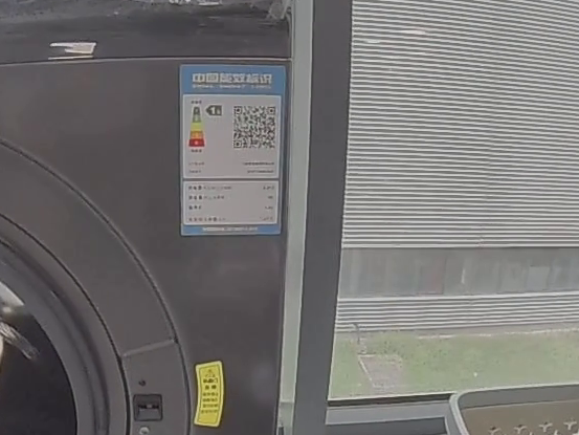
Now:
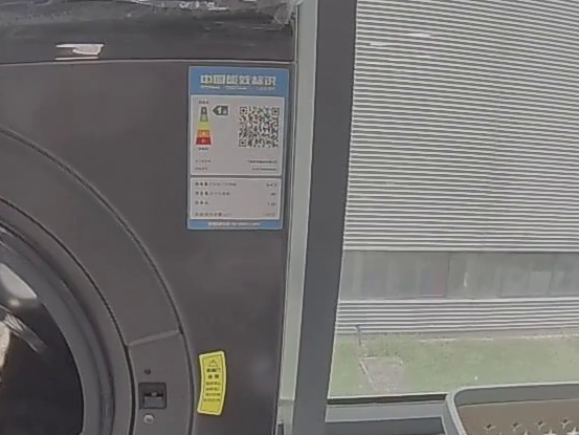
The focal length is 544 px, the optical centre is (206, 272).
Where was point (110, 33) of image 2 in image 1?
[100, 31]
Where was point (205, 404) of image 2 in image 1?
[202, 415]
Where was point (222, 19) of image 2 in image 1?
[216, 14]
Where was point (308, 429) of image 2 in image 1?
[308, 432]
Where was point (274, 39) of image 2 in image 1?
[270, 35]
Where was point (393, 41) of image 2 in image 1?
[388, 39]
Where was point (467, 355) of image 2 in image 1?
[466, 352]
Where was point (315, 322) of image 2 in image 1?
[314, 324]
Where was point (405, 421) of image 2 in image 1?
[407, 422]
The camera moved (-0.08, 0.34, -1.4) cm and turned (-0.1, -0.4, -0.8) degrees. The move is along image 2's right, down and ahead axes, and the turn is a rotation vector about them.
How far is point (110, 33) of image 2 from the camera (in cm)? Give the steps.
In image 1: (100, 31)
Lens distortion: too large to triangulate
Depth by eye ≈ 33.1 cm
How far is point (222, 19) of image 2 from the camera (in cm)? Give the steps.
In image 1: (216, 14)
Lens distortion: too large to triangulate
Depth by eye ≈ 33.0 cm
